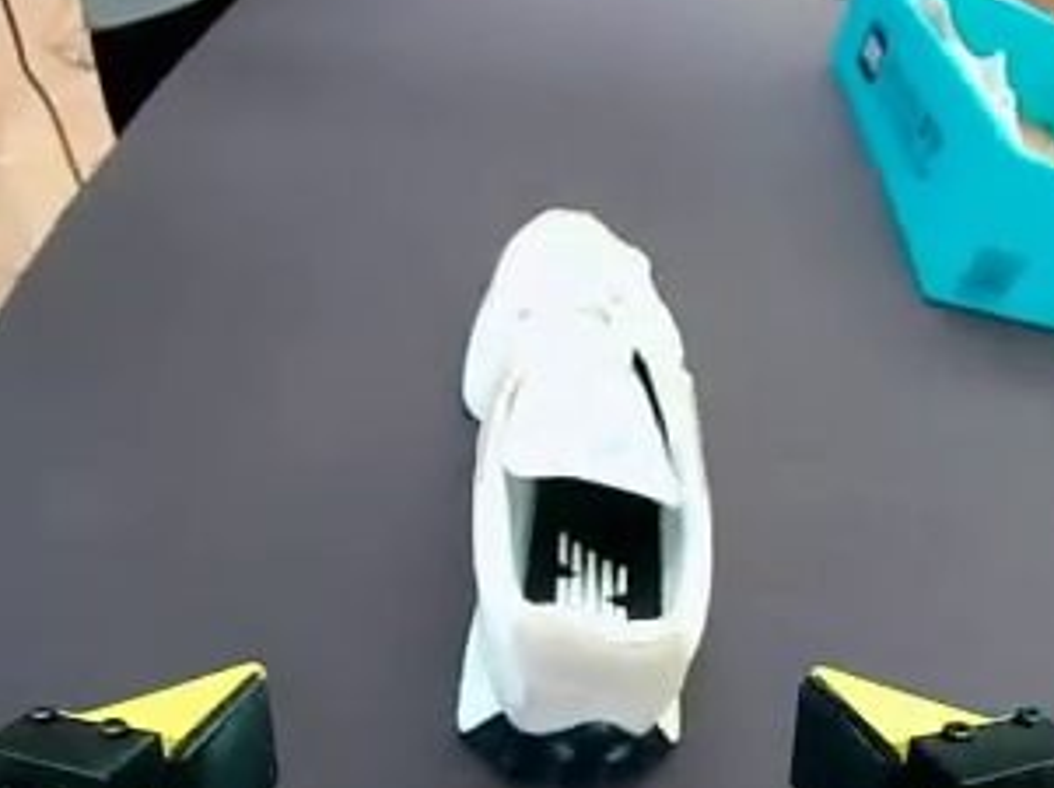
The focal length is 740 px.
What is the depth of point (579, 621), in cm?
22.2
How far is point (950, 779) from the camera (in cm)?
6.4
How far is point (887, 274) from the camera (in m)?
0.489
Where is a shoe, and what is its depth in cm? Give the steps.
Position in the image: (597, 541)
Edges: (475, 497), (709, 501)
Span in pixels = sqrt((709 - 475)^2 + (501 - 497)^2) = 234 px
True span: about 8.9 cm
Depth = focal length * true span / span in pixels = 740 * 8.9 / 234 = 28.1 cm
